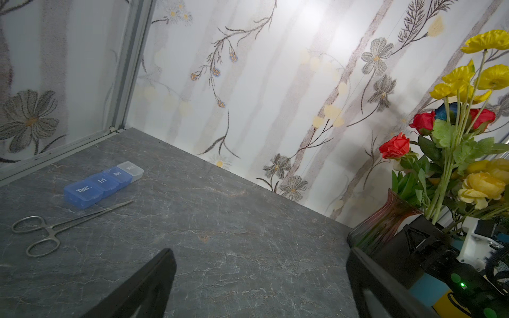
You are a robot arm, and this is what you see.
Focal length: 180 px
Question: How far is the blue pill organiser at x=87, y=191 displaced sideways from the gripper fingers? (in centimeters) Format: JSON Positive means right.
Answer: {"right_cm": -25.4}

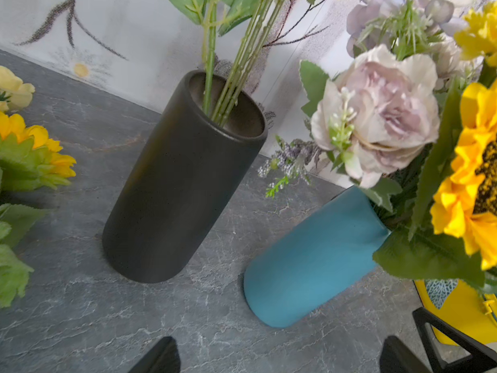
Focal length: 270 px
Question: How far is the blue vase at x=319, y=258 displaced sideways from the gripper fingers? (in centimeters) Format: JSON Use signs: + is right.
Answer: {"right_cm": 4.5}

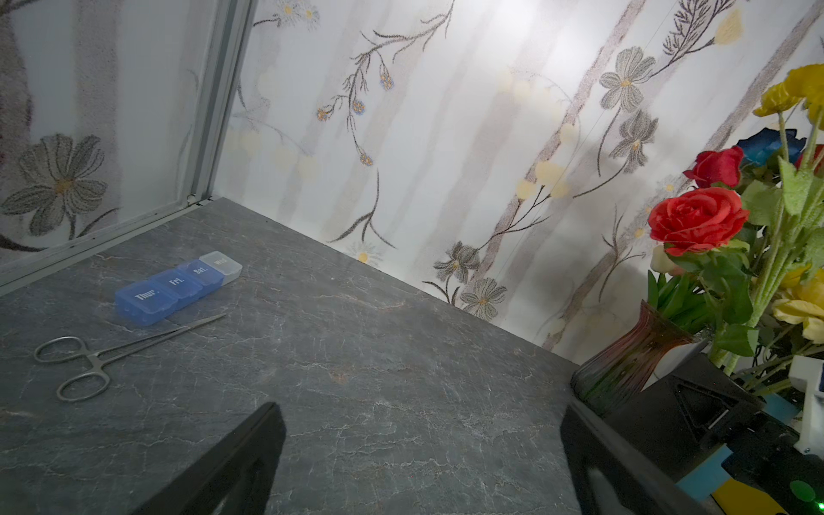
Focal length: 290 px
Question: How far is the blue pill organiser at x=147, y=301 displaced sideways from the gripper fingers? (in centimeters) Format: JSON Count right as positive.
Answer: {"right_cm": -24.6}

